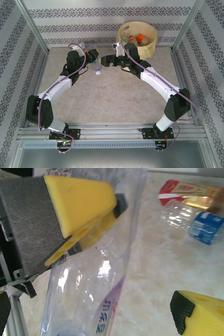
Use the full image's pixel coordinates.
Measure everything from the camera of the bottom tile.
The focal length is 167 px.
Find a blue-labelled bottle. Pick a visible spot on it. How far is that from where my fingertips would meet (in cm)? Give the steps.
Where the fingertips would meet: at (91, 299), depth ≈ 9.3 cm
Blue-labelled bottle: at (206, 227), depth ≈ 32.6 cm
Forward = object depth - fingertip depth = 32.6 - 9.3 = 23.3 cm
Right of the fingertips ≈ 23.2 cm
Down from the fingertips ≈ -5.4 cm
Distance = √(forward² + right² + down²) = √(23.3² + 23.2² + (-5.4)²) = 33.3 cm
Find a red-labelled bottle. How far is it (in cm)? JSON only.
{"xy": [182, 190], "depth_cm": 40.4}
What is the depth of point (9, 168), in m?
0.137
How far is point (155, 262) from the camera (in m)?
0.411
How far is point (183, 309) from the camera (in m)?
0.083
